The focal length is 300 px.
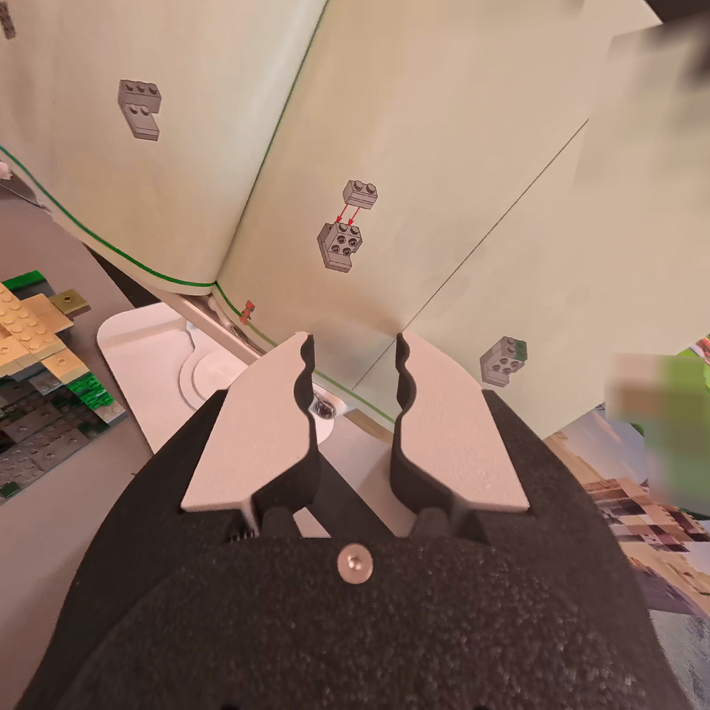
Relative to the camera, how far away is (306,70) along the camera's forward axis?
112 millimetres

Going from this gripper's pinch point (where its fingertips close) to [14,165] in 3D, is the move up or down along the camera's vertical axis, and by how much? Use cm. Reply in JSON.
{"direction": "up", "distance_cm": 9.1}

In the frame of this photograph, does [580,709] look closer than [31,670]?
Yes

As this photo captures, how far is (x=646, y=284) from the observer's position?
0.115 m

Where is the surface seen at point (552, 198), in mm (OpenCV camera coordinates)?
(72, -57, 109)

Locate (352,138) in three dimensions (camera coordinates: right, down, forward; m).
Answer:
(-0.001, -0.083, 0.114)

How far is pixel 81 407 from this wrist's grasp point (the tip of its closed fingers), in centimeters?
27.3

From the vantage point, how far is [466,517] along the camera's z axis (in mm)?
62

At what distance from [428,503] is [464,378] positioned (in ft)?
0.144

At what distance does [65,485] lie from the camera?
0.238 meters

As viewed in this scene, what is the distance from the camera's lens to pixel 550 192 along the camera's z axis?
0.108 m

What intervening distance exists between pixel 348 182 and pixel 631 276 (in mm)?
116

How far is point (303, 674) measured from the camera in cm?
3.9

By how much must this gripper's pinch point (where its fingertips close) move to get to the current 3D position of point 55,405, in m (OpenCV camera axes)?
(-0.256, 0.052, 0.111)

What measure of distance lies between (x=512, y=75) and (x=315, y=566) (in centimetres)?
14.6

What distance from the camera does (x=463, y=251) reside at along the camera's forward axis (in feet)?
0.400

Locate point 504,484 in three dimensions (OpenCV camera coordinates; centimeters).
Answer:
(3.3, 2.9, 6.6)

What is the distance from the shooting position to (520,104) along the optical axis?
0.326 feet

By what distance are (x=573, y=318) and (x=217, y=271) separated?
17.1cm

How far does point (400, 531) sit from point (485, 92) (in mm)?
354

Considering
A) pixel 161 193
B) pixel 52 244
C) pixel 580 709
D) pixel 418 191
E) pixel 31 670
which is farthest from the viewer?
pixel 52 244

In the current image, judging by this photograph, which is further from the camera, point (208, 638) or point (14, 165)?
point (14, 165)

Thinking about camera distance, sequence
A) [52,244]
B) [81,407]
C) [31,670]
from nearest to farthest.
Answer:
[31,670]
[81,407]
[52,244]

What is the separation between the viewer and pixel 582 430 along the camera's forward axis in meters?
0.192

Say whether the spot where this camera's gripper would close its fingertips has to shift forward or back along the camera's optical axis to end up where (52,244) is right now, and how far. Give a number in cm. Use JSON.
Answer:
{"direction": "forward", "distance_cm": 17.7}

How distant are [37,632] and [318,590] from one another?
0.299m

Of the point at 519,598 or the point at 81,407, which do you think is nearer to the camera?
the point at 519,598
